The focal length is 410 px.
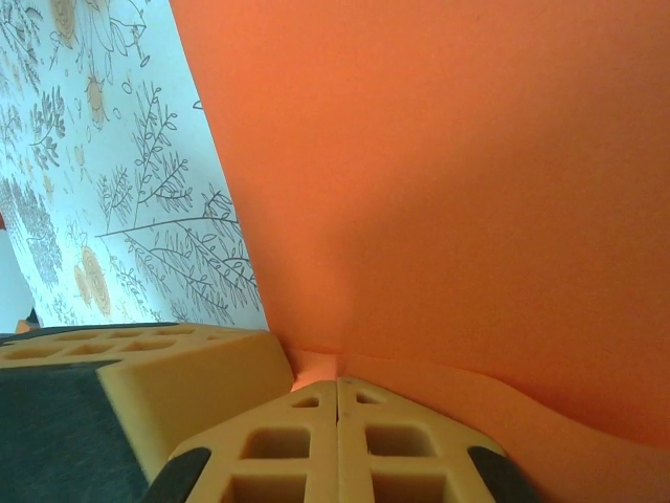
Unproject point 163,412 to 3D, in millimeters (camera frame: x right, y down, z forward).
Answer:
(-32, 30, 75)

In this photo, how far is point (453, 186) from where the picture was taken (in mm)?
60

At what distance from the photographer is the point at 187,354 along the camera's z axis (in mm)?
82

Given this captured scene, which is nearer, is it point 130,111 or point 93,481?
point 93,481

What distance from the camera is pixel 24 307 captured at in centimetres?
56.1

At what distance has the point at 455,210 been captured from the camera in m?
0.061

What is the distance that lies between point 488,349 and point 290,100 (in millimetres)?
57

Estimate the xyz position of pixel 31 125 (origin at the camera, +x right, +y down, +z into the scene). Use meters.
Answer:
(-0.184, -0.076, 0.247)

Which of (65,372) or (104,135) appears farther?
(104,135)

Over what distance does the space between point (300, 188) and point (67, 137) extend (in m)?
0.173

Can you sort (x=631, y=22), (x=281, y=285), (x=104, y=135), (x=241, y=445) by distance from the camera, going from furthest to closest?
1. (x=104, y=135)
2. (x=281, y=285)
3. (x=241, y=445)
4. (x=631, y=22)

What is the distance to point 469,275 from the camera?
0.205 ft

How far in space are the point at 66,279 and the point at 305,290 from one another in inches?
11.14

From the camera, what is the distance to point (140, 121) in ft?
0.438

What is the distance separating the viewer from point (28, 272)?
0.456 metres

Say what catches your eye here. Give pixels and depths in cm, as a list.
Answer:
- orange paper (450, 168): 6.0 cm

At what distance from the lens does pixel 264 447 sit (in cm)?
7.3

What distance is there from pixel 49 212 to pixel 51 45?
13.9 centimetres
